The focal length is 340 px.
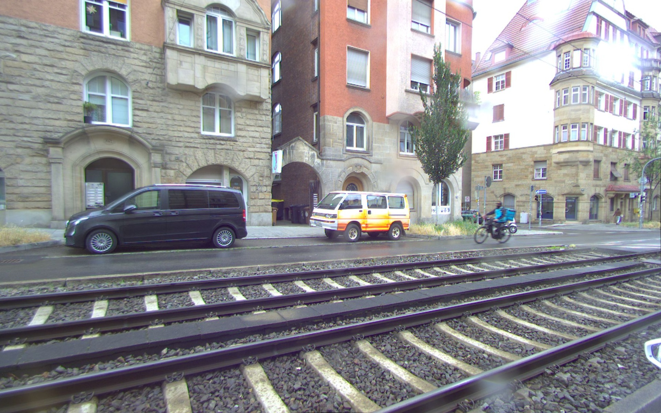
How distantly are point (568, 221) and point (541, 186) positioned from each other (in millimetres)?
5344

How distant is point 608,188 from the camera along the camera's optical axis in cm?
3426

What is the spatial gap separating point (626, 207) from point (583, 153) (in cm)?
1260

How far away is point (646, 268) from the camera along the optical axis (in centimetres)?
884

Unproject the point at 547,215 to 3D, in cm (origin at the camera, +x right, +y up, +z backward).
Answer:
(2173, -66, -3428)

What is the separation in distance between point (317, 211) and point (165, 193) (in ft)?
18.2

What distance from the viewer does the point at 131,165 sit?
1346 cm

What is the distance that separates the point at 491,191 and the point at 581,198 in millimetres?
8568

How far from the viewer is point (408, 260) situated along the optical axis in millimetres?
9067

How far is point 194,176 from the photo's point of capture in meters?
15.0

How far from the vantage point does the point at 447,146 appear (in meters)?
16.3

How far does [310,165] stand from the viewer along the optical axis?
17647mm

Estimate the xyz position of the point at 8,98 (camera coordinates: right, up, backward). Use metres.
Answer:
(-10.98, 3.60, -11.46)

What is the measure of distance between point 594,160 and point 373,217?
1274 inches

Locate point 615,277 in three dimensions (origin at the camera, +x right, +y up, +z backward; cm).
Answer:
(641, -150, -771)

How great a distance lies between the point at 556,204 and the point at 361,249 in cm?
3057

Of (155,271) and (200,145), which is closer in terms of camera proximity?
(155,271)

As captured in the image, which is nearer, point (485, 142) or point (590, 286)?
point (590, 286)

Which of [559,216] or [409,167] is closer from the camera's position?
[409,167]

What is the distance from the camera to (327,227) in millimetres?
13774

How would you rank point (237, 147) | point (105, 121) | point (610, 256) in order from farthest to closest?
point (237, 147) > point (105, 121) > point (610, 256)

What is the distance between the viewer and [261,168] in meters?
16.1

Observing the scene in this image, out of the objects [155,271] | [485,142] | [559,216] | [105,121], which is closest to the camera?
[155,271]
